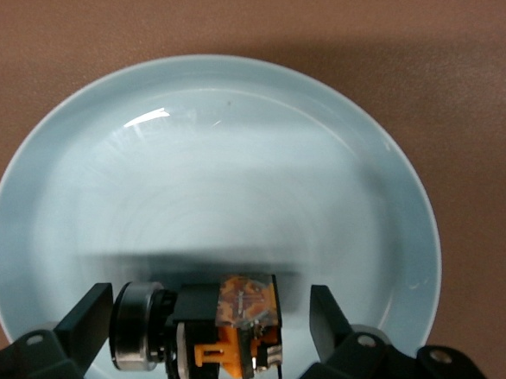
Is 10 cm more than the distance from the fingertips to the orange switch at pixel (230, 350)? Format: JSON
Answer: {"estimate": true}
